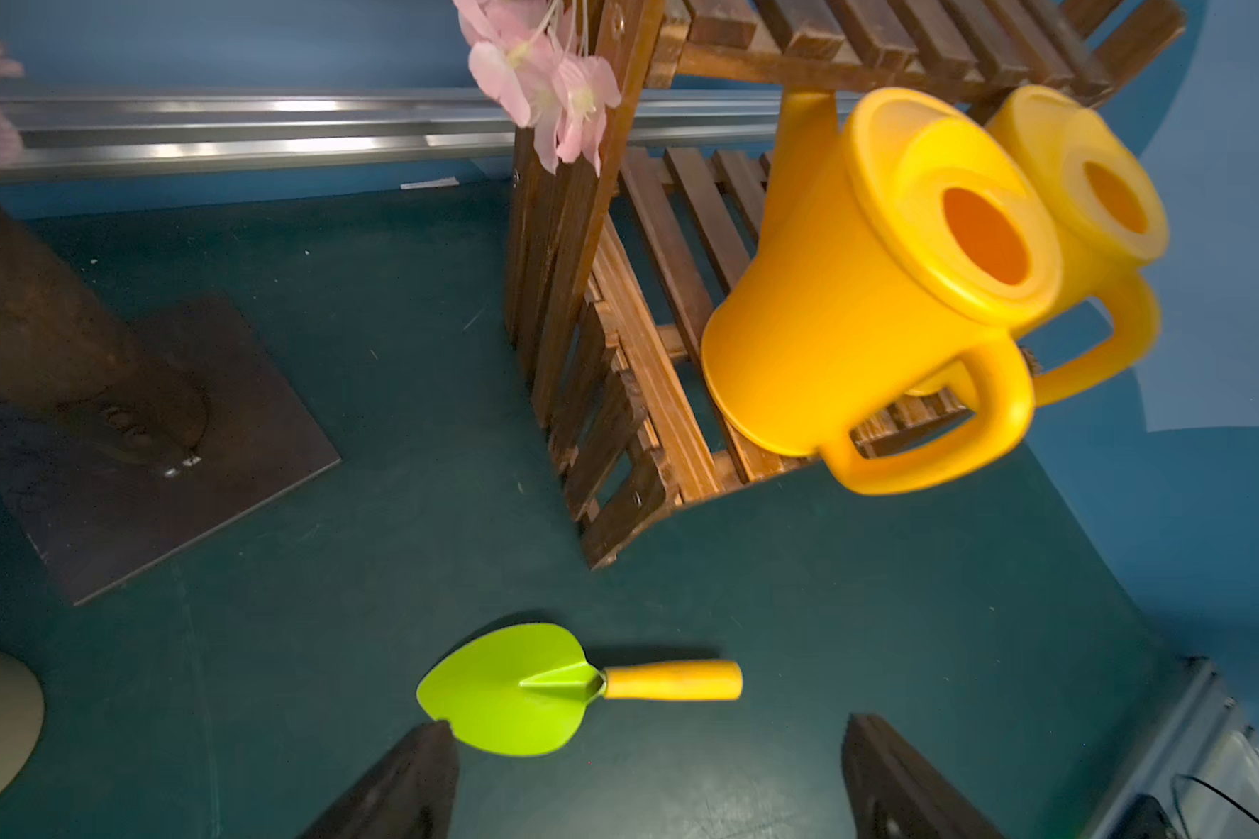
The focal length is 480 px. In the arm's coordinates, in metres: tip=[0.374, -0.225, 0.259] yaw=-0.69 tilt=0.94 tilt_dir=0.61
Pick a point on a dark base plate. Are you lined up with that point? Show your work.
Dark base plate: pixel (127, 449)
Going straight down, the gripper lands at: (527, 685)
Offset right in the image ≈ -0.217 m
Offset up in the image ≈ 0.105 m
Image right, in the arm's axes = (cos(yaw), sin(yaw)) = (cos(-0.69), sin(-0.69)) = (0.771, -0.637)
Image up, in the arm's axes = (-sin(yaw), cos(yaw)) = (0.637, 0.771)
Move = offset right * image right + offset up * image up = -0.217 * (0.771, -0.637) + 0.105 * (0.637, 0.771) = (-0.100, 0.219) m
New position = tip + move = (0.374, -0.225) + (-0.100, 0.219) = (0.274, -0.006) m
Distance to move = sqrt((-0.100)^2 + 0.219^2) = 0.241 m
Lined up (within 0.02 m)? 0.241 >= 0.02, so no
